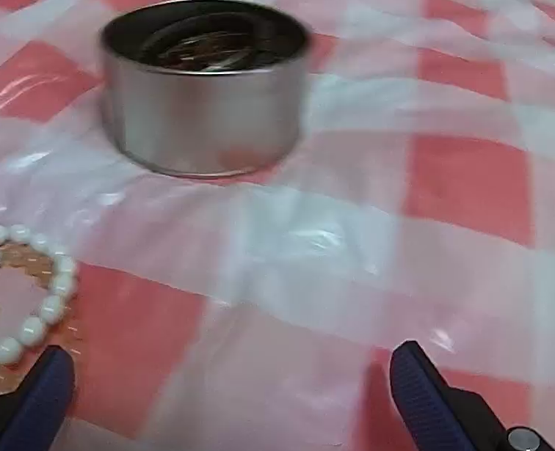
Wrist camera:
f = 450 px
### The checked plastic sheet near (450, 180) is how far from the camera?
0.182 m

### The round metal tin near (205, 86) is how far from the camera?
0.163 m

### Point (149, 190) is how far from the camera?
0.178 m

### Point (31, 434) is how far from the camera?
0.079 m

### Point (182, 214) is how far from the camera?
0.170 m

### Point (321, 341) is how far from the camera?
0.139 m

